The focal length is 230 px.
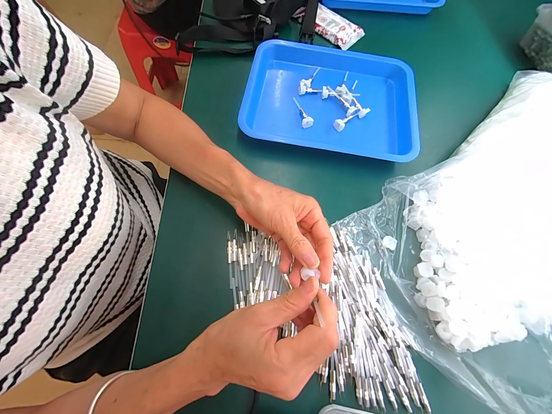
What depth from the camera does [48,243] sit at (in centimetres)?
20.6

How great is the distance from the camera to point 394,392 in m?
0.264

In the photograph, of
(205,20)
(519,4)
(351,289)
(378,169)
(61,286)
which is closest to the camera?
(61,286)

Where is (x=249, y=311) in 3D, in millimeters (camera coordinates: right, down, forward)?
(-22, 87, 194)

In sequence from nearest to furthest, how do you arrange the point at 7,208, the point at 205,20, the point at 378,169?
the point at 7,208 → the point at 378,169 → the point at 205,20

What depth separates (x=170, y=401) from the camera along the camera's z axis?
197mm

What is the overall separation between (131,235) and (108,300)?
88 mm

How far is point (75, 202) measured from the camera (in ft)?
0.715

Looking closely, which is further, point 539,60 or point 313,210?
point 539,60

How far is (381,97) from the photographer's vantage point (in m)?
0.469

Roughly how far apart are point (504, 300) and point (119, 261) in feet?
1.599

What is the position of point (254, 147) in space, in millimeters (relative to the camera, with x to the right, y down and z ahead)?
(-35, -96, 378)

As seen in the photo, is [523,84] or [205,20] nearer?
[523,84]

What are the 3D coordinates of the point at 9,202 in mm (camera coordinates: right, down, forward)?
(-201, -3, 176)

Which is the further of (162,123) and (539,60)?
(539,60)

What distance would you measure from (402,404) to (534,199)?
1.080 feet

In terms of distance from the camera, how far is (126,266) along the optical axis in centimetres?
31.6

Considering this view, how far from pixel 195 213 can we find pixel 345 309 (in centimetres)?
23.9

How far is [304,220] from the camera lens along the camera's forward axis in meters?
0.257

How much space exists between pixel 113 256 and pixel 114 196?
7.3 centimetres

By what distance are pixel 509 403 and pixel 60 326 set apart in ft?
1.509

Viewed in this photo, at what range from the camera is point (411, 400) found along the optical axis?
26.2 cm

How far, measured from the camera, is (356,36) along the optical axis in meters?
0.485
